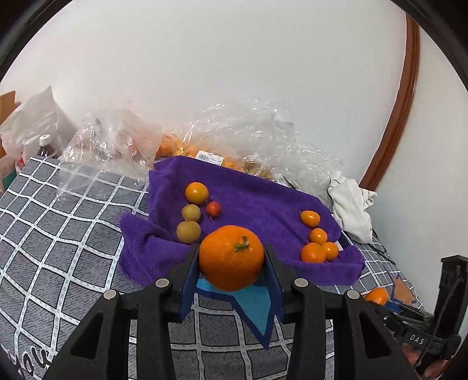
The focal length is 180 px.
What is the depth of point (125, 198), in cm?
21.8
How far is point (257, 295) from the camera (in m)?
0.18
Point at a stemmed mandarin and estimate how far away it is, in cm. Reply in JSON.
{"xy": [230, 257], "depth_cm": 9.3}
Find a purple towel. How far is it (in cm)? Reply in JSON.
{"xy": [257, 198], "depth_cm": 35.0}
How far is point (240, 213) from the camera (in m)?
0.29
